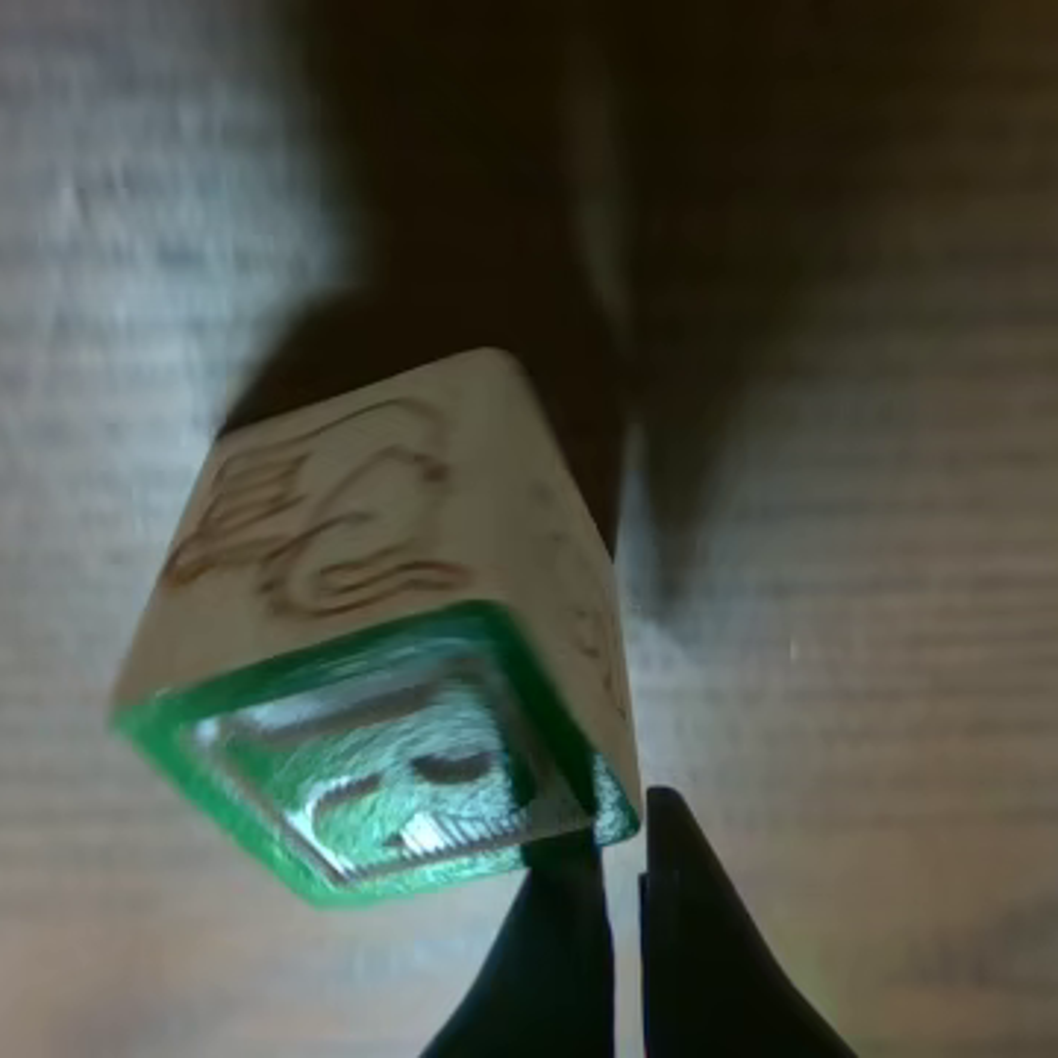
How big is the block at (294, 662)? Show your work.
Actual size: about 4.3 cm
Endpoints: (115, 712), (614, 576)
Apparent size = sqrt((614 - 115)^2 + (712 - 576)^2) = 517 px
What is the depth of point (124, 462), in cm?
8.6
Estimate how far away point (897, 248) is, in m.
0.078
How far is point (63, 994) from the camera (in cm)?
15.1
